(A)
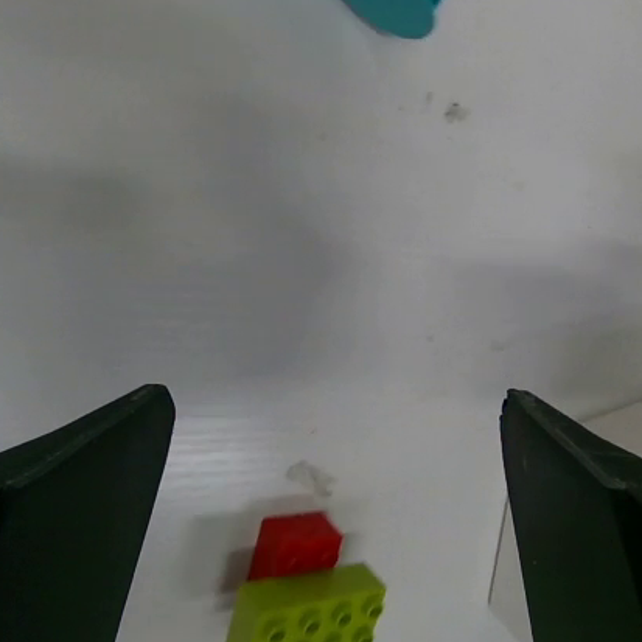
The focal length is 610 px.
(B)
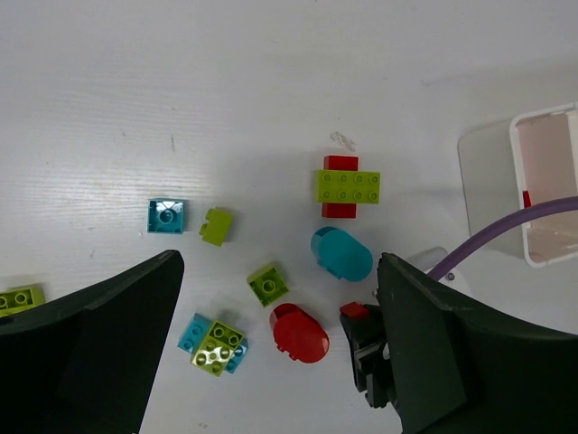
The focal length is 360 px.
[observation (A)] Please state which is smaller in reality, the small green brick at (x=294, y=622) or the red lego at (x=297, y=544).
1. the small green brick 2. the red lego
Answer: 2. the red lego
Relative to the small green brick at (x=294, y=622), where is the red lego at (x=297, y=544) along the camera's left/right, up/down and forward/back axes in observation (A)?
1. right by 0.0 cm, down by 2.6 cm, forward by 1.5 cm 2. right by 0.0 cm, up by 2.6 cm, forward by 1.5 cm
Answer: 2. right by 0.0 cm, up by 2.6 cm, forward by 1.5 cm
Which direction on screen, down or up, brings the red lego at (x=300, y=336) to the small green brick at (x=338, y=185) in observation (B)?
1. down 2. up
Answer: 2. up
